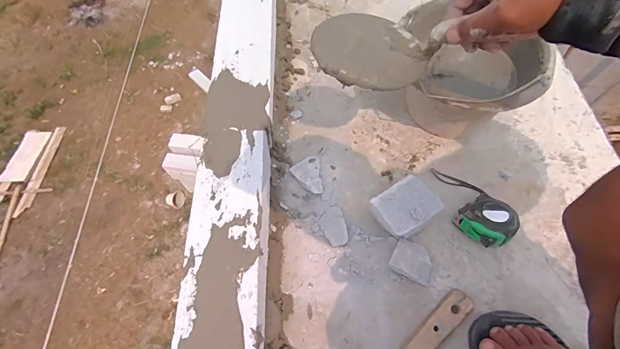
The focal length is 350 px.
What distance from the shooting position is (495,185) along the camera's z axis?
2.069 feet

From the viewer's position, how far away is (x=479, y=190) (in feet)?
2.04

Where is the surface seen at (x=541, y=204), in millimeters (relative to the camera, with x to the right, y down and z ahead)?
(399, 52, 612)

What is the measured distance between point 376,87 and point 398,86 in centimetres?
2.7

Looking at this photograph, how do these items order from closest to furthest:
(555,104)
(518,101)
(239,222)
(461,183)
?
1. (239,222)
2. (518,101)
3. (461,183)
4. (555,104)

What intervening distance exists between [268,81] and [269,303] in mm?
351

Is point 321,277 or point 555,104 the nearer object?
point 321,277

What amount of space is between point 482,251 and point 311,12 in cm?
65.9

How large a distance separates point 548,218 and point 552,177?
8.4 centimetres

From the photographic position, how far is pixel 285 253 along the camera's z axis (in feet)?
1.89

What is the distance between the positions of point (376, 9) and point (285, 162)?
1.708ft

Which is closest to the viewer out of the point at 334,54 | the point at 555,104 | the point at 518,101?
the point at 334,54

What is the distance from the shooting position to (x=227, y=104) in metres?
0.56

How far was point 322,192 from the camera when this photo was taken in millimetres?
617

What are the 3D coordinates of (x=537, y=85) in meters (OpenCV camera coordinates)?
(0.340, -0.132, 0.529)

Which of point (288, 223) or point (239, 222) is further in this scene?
point (288, 223)

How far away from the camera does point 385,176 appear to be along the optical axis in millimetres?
648

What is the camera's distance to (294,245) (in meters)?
0.58

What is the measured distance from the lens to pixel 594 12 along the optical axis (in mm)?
310

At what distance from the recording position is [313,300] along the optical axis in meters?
0.54

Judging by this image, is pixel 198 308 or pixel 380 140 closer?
pixel 198 308

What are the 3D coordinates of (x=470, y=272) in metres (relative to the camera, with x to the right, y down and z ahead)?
(0.254, 0.156, 0.561)

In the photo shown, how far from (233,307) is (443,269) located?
33.7cm
